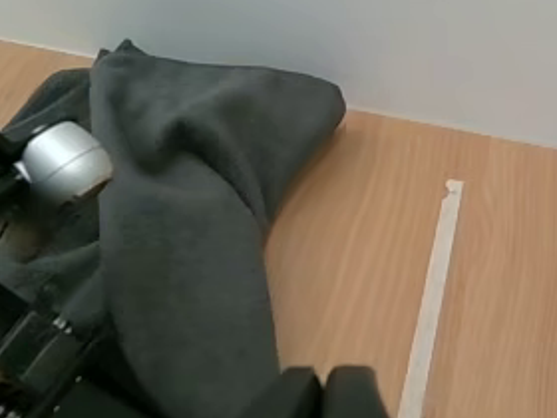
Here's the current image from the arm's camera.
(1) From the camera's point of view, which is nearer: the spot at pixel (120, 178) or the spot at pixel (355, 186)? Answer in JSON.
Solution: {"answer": "spot at pixel (120, 178)"}
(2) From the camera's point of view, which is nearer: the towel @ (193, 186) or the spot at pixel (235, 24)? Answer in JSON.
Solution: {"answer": "towel @ (193, 186)"}
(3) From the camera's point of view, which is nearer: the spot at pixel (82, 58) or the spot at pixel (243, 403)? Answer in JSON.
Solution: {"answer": "spot at pixel (243, 403)"}
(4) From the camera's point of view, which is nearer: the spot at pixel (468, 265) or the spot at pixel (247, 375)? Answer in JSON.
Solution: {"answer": "spot at pixel (247, 375)"}
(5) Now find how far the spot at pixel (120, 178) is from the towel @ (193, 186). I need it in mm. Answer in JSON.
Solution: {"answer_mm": 41}
